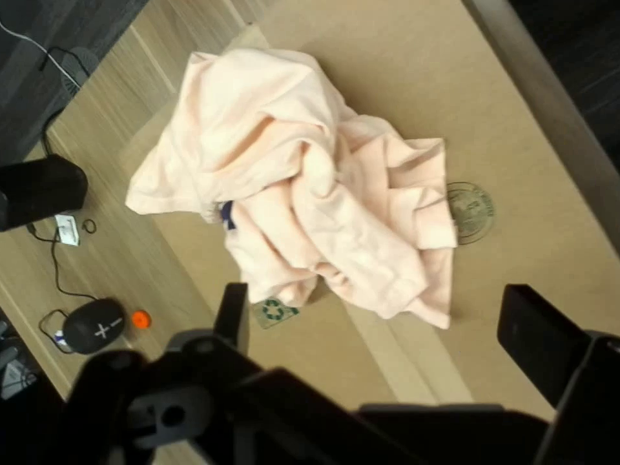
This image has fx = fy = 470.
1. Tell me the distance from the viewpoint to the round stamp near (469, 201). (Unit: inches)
14.5 in.
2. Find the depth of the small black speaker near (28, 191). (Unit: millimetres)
833 mm.
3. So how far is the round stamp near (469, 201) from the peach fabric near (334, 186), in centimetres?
11.6 cm.
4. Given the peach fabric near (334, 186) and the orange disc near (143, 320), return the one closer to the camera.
The peach fabric.
